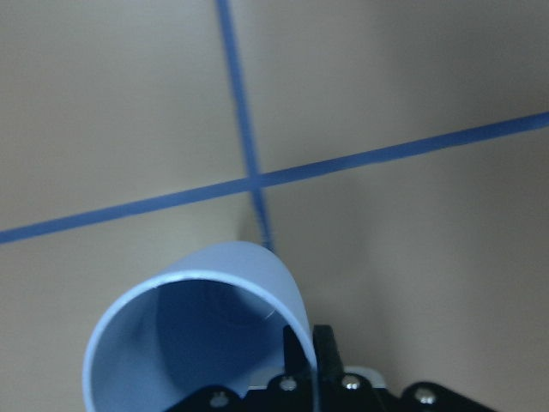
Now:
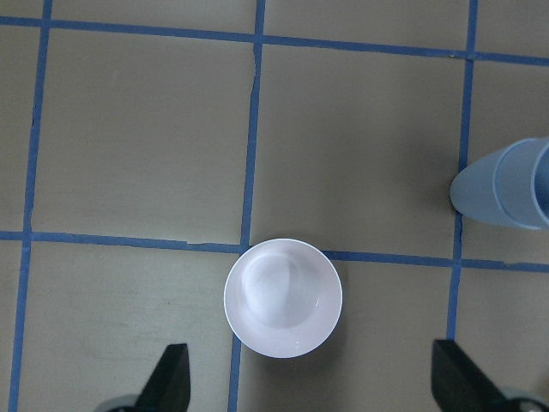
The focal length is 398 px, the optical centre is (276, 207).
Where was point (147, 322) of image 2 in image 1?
out of view
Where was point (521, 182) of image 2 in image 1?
out of view
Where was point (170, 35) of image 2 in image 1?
[126, 216]
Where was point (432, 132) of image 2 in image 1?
out of view
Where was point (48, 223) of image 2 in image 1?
out of view
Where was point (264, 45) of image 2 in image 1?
[266, 190]
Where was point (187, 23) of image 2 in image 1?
[144, 191]
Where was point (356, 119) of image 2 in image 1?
[442, 263]
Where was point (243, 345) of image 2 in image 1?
out of view
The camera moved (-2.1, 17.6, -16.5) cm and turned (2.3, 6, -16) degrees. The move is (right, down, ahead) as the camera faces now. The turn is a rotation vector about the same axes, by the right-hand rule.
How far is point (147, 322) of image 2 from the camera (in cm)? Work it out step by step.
Match in image 1: out of view, so can't triangulate
Depth: about 44.0 cm
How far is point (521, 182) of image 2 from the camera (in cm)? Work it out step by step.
Match in image 1: out of view, so can't triangulate
Depth: about 32.1 cm
